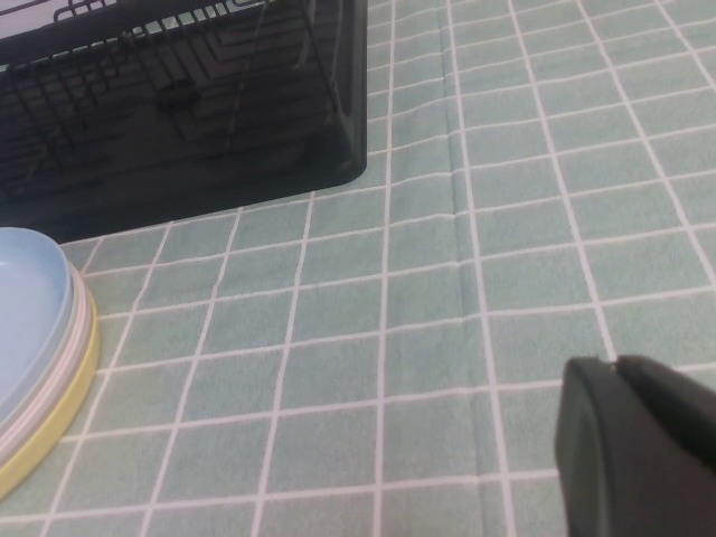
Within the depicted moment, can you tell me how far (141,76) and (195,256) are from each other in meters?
0.259

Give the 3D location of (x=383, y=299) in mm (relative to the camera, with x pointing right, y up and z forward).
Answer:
(17, -11, 327)

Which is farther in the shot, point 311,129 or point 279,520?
point 311,129

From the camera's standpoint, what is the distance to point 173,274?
0.387 meters

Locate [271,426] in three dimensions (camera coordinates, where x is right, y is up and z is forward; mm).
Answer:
(-33, -64, 285)

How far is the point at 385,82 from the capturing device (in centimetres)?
48.3

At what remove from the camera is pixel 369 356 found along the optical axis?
0.301 metres

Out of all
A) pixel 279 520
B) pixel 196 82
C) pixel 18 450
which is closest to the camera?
pixel 279 520

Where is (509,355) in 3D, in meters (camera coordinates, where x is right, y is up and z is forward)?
(0.066, -0.033, 0.280)

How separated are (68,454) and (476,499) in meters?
0.182

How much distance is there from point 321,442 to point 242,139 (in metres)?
0.238

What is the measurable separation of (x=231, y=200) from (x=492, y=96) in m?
0.179

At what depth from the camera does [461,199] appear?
1.205 feet

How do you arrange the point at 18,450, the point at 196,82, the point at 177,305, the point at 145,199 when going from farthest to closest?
1. the point at 196,82
2. the point at 145,199
3. the point at 177,305
4. the point at 18,450

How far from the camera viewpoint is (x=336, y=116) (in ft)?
1.315

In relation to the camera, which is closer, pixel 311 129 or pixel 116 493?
pixel 116 493

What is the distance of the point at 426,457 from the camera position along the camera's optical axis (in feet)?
0.832

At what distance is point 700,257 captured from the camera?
292mm

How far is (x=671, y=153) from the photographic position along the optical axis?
347 millimetres

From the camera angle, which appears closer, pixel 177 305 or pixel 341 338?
pixel 341 338

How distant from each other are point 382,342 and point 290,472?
7.2cm

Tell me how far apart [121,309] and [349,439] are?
173 millimetres

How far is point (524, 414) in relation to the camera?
0.842 feet
